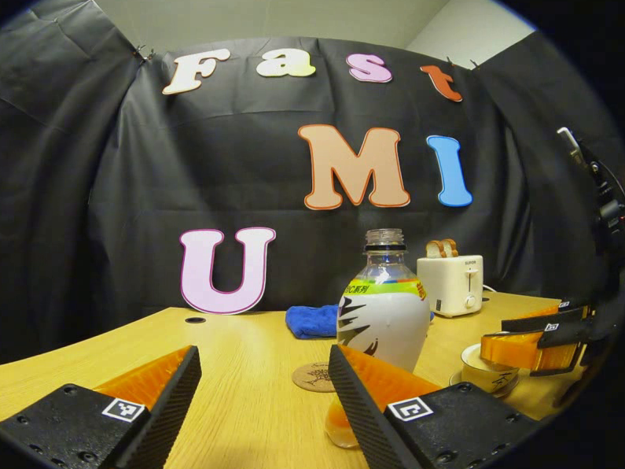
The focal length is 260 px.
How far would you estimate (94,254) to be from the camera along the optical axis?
0.531 meters

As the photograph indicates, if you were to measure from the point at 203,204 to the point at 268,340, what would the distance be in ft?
1.465

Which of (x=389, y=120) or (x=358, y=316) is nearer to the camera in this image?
(x=358, y=316)

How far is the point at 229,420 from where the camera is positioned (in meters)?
0.160

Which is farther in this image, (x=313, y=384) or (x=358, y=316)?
(x=313, y=384)

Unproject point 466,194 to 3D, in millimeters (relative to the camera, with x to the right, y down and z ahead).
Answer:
(530, -150, 729)

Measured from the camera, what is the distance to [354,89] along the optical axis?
0.723 meters

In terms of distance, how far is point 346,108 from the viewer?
2.325ft

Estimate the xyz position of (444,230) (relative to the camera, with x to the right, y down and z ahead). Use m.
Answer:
(0.420, -0.014, 0.718)

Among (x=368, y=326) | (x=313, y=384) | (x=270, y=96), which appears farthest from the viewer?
(x=270, y=96)

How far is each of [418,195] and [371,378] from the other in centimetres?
71.0

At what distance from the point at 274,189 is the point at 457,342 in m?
0.584

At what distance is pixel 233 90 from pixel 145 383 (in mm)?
894

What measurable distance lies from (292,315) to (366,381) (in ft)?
1.458

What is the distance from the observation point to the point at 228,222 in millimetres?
641

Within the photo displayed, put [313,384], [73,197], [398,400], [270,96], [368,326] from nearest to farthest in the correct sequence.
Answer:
[398,400]
[368,326]
[313,384]
[73,197]
[270,96]

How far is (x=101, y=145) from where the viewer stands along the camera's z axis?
54.8cm

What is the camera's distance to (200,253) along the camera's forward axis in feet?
2.025

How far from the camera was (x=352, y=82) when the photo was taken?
72.8 cm

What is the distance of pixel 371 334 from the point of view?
0.117 meters

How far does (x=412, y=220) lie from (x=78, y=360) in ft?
2.742

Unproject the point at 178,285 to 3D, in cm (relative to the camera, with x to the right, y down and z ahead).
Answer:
(-36.6, 16.2, 61.3)

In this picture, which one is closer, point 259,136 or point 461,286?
point 461,286
